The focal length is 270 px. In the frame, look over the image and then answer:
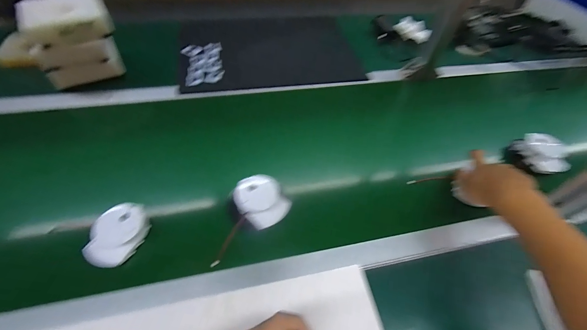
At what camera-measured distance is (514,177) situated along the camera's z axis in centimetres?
40.6

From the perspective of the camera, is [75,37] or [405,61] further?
[405,61]

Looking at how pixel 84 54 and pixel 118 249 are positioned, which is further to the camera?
pixel 84 54

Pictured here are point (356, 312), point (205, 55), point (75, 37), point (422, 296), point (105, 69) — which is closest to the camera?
point (356, 312)

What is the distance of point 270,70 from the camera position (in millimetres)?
948

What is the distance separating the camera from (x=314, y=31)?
941mm

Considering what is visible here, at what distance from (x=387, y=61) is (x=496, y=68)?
30.6 cm

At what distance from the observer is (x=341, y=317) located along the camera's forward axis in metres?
0.375

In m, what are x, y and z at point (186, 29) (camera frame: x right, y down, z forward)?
(-0.306, -0.386, 0.763)

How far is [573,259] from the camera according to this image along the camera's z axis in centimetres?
27.8

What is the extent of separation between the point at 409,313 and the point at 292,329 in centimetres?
24.4

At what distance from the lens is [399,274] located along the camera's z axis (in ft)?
1.493

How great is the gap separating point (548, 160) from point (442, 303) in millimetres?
366

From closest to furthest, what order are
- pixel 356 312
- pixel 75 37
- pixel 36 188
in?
pixel 356 312
pixel 75 37
pixel 36 188

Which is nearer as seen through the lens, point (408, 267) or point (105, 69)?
point (408, 267)

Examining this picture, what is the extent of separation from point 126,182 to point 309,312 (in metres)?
0.787

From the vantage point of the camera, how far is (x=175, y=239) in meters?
0.737

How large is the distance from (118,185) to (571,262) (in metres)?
1.034

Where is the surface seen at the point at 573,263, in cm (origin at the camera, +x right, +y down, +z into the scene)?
(28.9, 10.2, 27.7)

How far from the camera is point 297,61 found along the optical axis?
3.201ft

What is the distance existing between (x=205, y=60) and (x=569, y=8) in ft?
3.940

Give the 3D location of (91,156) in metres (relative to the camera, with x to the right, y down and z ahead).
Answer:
(-0.581, -0.026, 0.769)

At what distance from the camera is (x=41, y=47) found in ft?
1.705
